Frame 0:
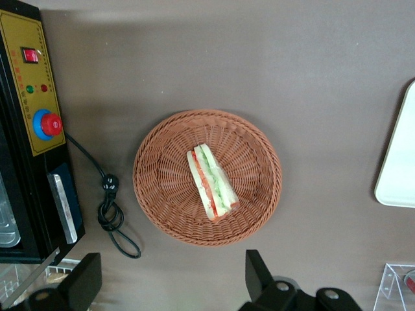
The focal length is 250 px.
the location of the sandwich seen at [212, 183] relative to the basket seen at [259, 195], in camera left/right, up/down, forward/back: 4 inches left, 1 inch up and 3 inches back
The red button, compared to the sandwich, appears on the left side in the image.
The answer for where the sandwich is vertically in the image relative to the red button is down.
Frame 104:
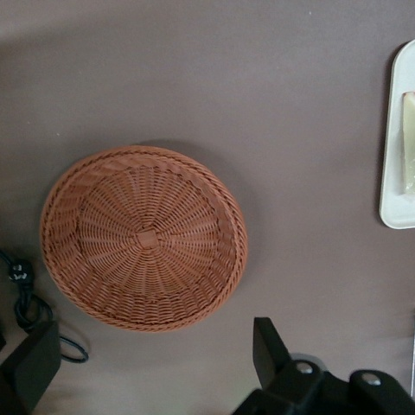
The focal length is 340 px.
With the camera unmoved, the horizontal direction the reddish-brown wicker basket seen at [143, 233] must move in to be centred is right.
